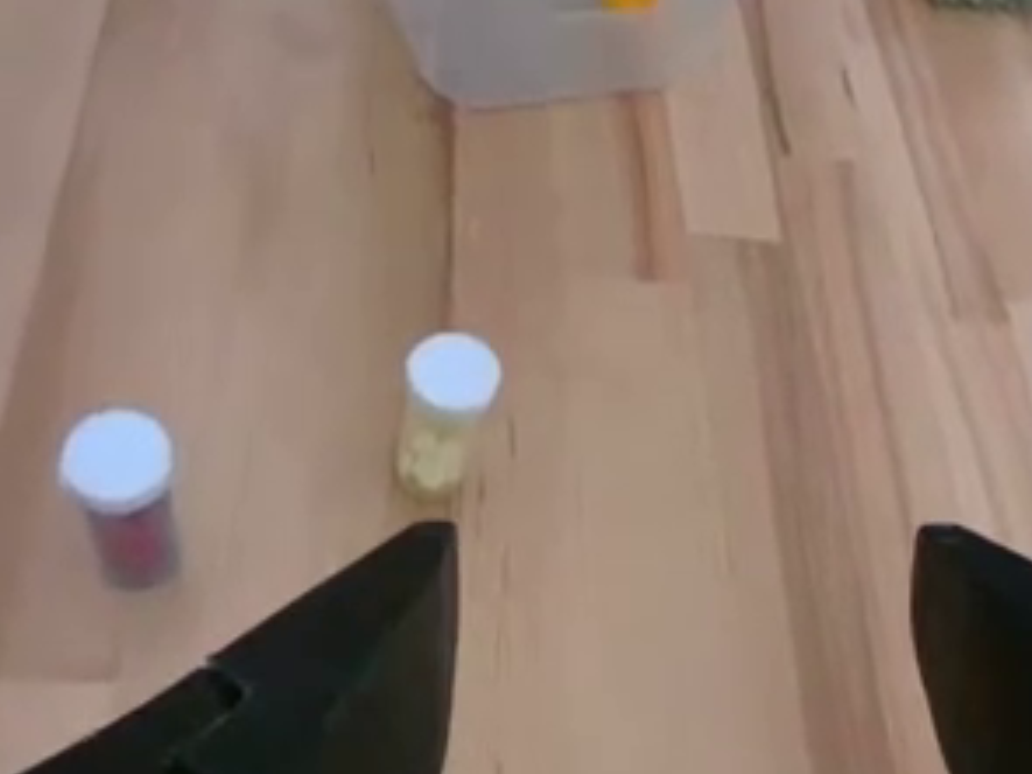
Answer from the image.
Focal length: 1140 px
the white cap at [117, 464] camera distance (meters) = 0.284
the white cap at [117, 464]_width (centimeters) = 2.6
